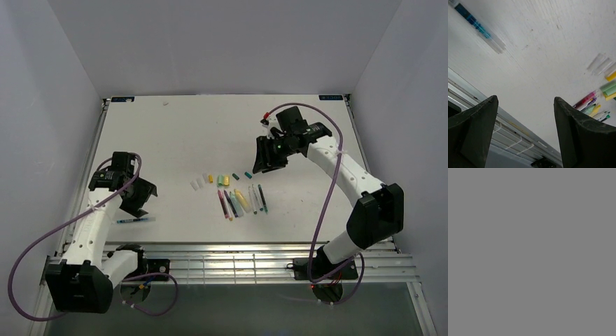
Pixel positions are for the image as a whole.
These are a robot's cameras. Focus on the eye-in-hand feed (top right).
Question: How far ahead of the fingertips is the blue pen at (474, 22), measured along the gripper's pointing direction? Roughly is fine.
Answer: Roughly 92 mm.

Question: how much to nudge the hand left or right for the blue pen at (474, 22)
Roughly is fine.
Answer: Close to 66 mm left.

